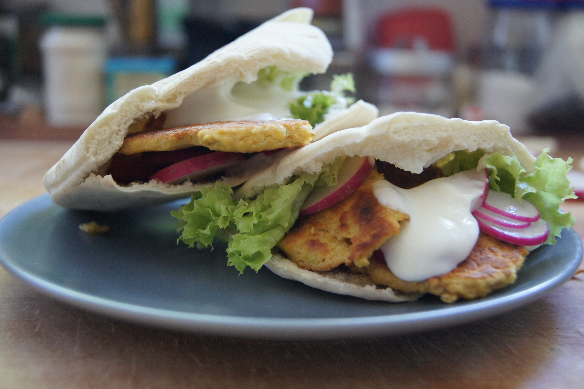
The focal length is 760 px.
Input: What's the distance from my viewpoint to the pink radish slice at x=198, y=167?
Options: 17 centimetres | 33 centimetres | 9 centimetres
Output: 33 centimetres
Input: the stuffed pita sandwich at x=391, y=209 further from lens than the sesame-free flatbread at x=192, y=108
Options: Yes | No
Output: No
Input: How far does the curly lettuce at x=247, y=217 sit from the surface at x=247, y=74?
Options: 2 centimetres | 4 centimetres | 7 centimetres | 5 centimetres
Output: 7 centimetres
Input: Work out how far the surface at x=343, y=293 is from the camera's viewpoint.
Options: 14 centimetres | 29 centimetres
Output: 29 centimetres
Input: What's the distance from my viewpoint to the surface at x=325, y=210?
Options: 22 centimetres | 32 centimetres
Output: 32 centimetres
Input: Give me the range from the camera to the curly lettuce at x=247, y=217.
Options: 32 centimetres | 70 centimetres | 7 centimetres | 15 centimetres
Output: 32 centimetres
